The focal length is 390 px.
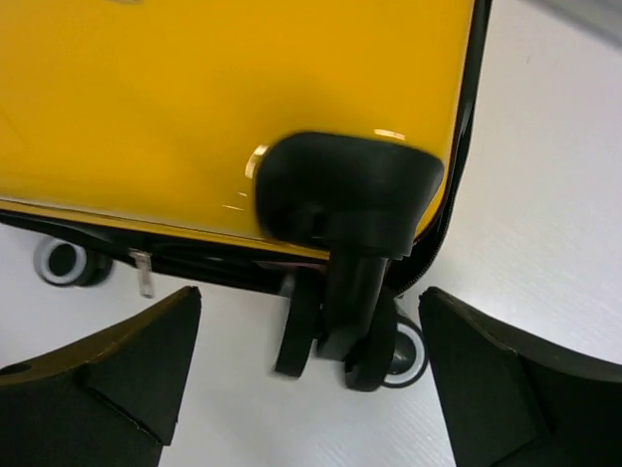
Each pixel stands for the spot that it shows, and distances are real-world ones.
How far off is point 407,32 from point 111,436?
152 millimetres

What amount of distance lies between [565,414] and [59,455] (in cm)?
8.6

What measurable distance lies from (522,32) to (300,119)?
31.8 cm

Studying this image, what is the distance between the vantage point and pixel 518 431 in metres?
0.078

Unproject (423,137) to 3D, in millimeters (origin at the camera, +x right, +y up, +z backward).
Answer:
(39, 33, -136)

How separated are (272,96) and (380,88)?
4.0 centimetres

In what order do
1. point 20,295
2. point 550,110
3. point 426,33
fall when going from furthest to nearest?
1. point 20,295
2. point 550,110
3. point 426,33

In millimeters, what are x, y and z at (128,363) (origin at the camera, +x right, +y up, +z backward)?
(-43, -30, -91)

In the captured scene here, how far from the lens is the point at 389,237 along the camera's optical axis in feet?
0.411

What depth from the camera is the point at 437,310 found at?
0.128 m

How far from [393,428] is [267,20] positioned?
31.9cm

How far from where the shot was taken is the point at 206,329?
0.384m

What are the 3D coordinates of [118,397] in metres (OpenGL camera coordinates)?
(-0.043, -0.037, -0.086)

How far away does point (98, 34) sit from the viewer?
0.166 m

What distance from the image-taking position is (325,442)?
342 mm

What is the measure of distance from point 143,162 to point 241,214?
4.7 centimetres

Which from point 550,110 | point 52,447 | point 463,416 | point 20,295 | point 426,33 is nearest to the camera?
point 52,447

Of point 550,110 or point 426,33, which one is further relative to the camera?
point 550,110

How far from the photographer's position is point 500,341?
9.0cm

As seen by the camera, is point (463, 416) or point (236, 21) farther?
point (236, 21)

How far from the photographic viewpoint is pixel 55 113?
0.168 metres

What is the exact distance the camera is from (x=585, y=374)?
0.065 meters

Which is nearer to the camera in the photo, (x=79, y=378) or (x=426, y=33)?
(x=79, y=378)
